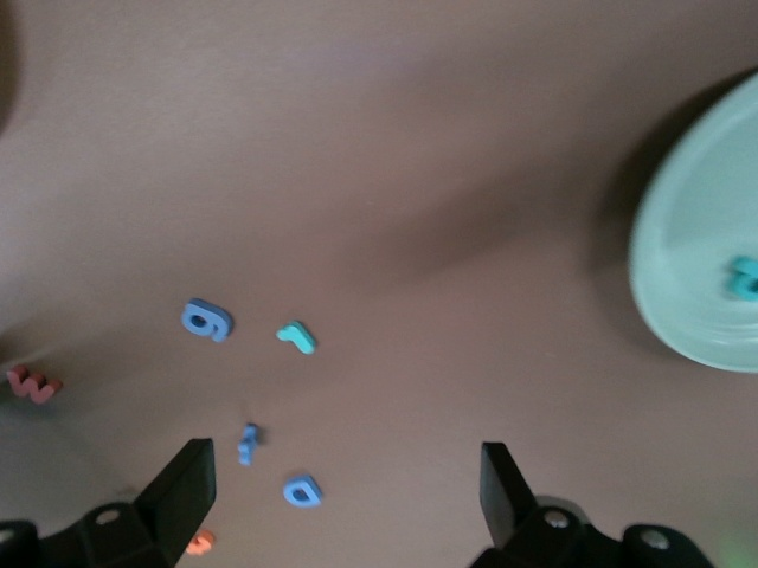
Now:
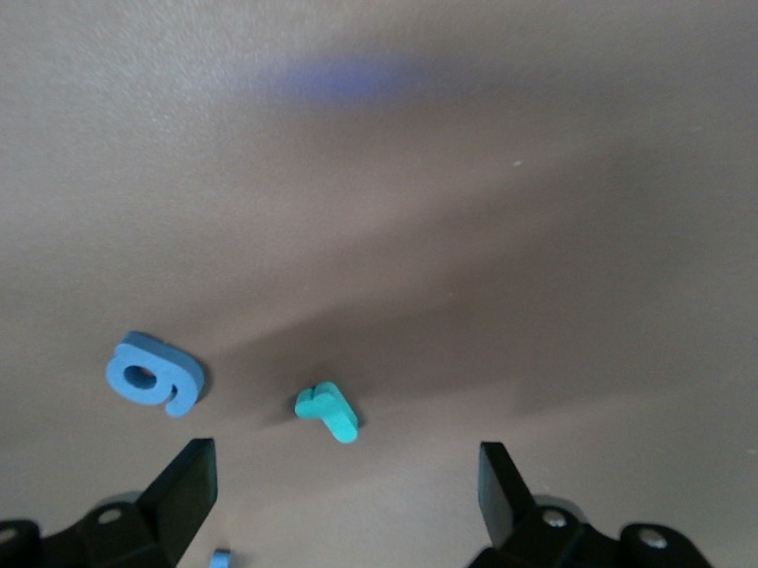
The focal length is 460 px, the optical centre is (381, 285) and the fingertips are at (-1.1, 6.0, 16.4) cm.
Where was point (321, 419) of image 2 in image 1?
[292, 341]
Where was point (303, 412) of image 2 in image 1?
[282, 337]
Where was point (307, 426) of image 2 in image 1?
[285, 344]
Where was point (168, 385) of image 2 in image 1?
[213, 325]
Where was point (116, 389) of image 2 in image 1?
[186, 327]
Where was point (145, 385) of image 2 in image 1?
[201, 325]
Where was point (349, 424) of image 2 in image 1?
[309, 344]
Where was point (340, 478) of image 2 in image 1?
[309, 376]
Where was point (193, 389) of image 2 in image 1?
[226, 328]
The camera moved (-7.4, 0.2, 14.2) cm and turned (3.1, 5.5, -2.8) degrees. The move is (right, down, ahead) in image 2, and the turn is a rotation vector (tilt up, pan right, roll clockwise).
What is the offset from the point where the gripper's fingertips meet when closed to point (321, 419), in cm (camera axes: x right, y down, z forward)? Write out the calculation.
In image 1: (292, 341)
Lens distortion: small
Corrected for the turn = (292, 341) rotated by (-3.1, -5.5, 2.8) degrees = (241, 362)
Shift in x = 241 - 321 = -80 px
Pixels from centre = 241 - 381 = -140 px
Depth = (focal length · move right - pixels from centre · move ahead) / shift = (460 · (-7.4) - (-140) · 14.2) / (-80) = (-3404 - (-1988)) / (-80) = -1416 / (-80) = 17.7 cm
Right of the camera = (x - centre x) · depth / focal length = (321 - 381) · 17.7 / 460 = -2.3 cm
Down from the camera = (y - centre y) · depth / focal length = (419 - 285) · 17.7 / 460 = 5.2 cm
Offset = (right, down, depth) - fingertips = (-2.3, 5.2, 17.7) - (-1.1, 6.0, 16.4) = (-1.2, -0.8, 1.3) cm
Between the fingers? maybe
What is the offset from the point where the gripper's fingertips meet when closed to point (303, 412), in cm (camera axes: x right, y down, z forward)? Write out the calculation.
In image 1: (282, 337)
Lens distortion: small
Corrected for the turn = (282, 337) rotated by (-3.1, -5.5, 2.8) degrees = (231, 358)
Shift in x = 231 - 303 = -72 px
Pixels from centre = 231 - 381 = -150 px
Depth = (focal length · move right - pixels from centre · move ahead) / shift = (460 · (-7.4) - (-150) · 14.2) / (-72) = (-3404 - (-2130)) / (-72) = -1274 / (-72) = 17.7 cm
Right of the camera = (x - centre x) · depth / focal length = (303 - 381) · 17.7 / 460 = -3.0 cm
Down from the camera = (y - centre y) · depth / focal length = (412 - 285) · 17.7 / 460 = 4.9 cm
Offset = (right, down, depth) - fingertips = (-3.0, 4.9, 17.7) - (-1.1, 6.0, 16.4) = (-1.9, -1.1, 1.3) cm
Between the fingers? maybe
